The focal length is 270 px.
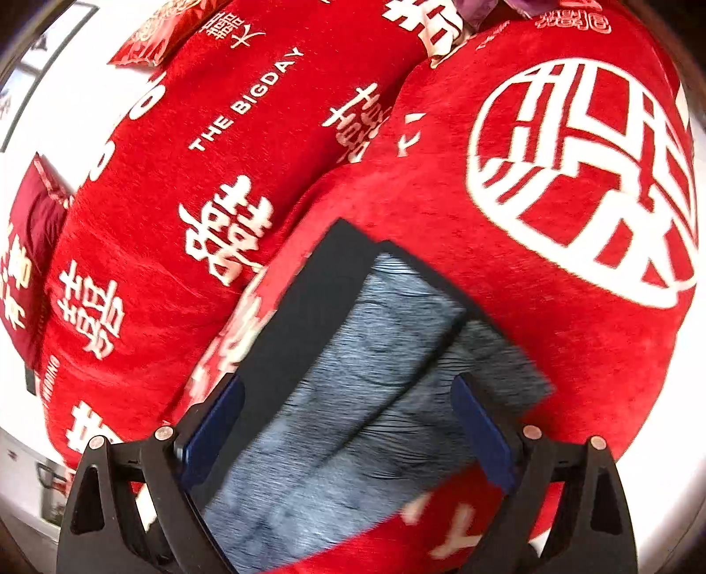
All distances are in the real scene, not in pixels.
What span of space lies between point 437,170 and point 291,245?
0.265 metres

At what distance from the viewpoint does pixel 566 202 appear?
0.124m

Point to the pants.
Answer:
(379, 366)

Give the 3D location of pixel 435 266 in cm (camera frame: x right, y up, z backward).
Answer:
(5.8, 2.2, -17.0)

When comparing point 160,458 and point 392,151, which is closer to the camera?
point 160,458

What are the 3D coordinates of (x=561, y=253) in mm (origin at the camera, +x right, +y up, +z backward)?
(122, 27, -118)

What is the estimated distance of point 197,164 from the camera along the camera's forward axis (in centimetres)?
41.8

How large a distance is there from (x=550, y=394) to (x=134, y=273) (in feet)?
2.137

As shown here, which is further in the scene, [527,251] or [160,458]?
[527,251]

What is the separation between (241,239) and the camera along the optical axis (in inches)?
18.18

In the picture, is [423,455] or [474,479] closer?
[474,479]

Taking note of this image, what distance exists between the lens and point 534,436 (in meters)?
0.064

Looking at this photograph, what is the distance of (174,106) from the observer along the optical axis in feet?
1.222

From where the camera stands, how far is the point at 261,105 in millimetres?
412

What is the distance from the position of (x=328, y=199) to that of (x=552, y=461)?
45.2cm

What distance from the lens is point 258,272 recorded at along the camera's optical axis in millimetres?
496

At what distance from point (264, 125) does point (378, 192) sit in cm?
30.3

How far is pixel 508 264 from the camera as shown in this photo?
0.137m
